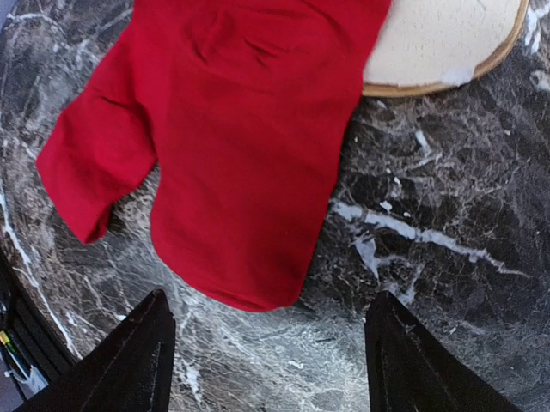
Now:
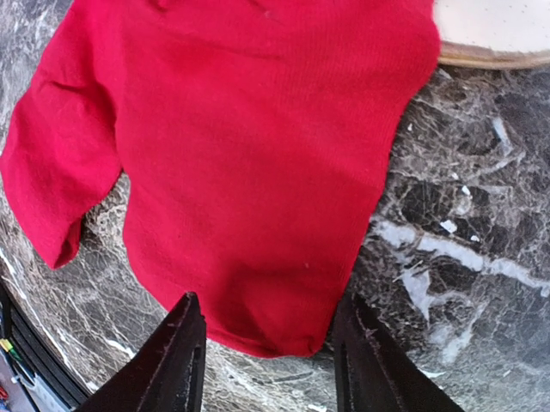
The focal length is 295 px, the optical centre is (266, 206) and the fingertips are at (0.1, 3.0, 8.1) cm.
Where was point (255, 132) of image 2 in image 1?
[254, 142]
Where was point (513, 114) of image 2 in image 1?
[431, 128]
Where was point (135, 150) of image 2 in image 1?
[172, 149]
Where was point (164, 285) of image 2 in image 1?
[178, 254]
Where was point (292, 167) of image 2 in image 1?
[277, 165]
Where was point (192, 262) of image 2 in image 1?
[202, 233]
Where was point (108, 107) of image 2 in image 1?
[146, 121]
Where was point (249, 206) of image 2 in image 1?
[247, 190]
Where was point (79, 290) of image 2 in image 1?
[97, 270]
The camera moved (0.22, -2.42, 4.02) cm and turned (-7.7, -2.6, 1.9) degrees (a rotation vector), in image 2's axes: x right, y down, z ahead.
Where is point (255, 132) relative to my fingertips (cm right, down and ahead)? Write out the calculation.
Same point in image 1: (254, 142)
Lens distortion: small
Corrected for the turn = (254, 142) rotated by (7.7, 2.6, -1.9) degrees = (264, 99)
Parallax in y = 99 - 132 = -33 px
Pixels from centre = 99 - 206 = -107 px
Depth = (focal length × move down - pixels from centre × move ahead) / parallax = (295 × (-2.42) - (-107) × 4.02) / (-33) = (-713.9 - (-430.14)) / (-33) = -283.76 / (-33) = 8.6 cm
Right of the camera = (x - centre x) × depth / focal length = (255 - 266) × 8.6 / 295 = -0.3 cm
Down from the camera = (y - centre y) × depth / focal length = (132 - 206) × 8.6 / 295 = -2.2 cm
From the fingertips = (right, down, depth) - fingertips = (-0.3, -2.2, 8.6) - (0.1, 3.0, 8.1) = (-0.4, -5.2, 0.5) cm
Between the fingers? no
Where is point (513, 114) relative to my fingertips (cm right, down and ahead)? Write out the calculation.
Same point in image 1: (431, 128)
Lens distortion: too large to triangulate
Depth by eye ≈ 6.4 cm
Right of the camera ≈ 7.4 cm
Down from the camera ≈ -2.8 cm
From the fingertips = (right, down, depth) - fingertips = (7.4, -2.8, 6.4) - (0.1, 3.0, 8.1) = (7.3, -5.8, -1.7) cm
Between the fingers? no
